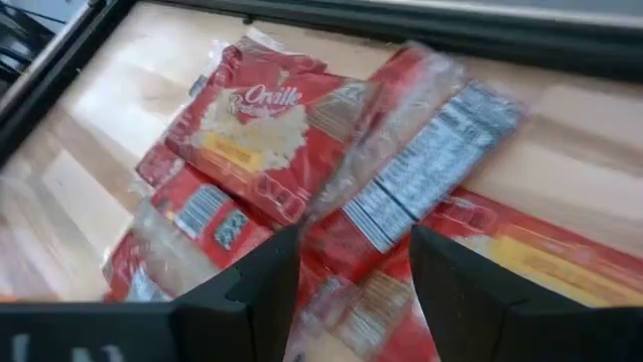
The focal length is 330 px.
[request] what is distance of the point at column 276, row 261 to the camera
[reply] about 7.6 centimeters
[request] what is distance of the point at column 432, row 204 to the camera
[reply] about 17.5 centimeters
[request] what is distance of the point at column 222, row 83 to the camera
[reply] about 28.1 centimeters
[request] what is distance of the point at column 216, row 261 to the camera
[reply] about 19.6 centimeters
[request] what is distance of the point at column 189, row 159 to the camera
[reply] about 26.3 centimeters
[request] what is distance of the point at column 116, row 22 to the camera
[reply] about 49.3 centimeters
